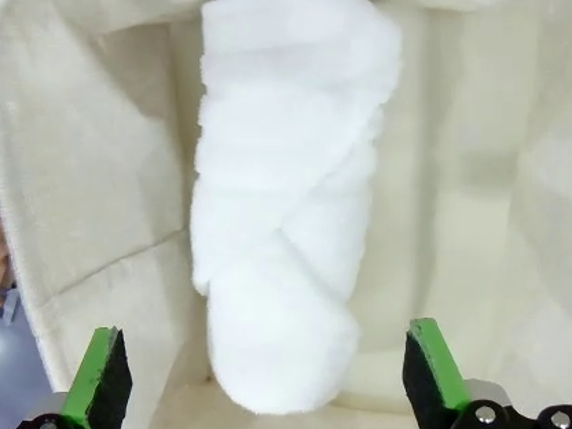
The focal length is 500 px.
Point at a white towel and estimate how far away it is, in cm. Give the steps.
Location: (281, 204)
Edges: (192, 190), (372, 201)
Apparent size = √((372 − 192)² + (201 − 190)²) = 180 px
Actual size ≈ 8.0 cm
Distance = focal length × actual size ÷ apparent size = 500 × 8.0 ÷ 180 = 22.2 cm
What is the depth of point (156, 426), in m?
0.267
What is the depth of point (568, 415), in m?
0.084
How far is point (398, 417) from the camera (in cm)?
29.2
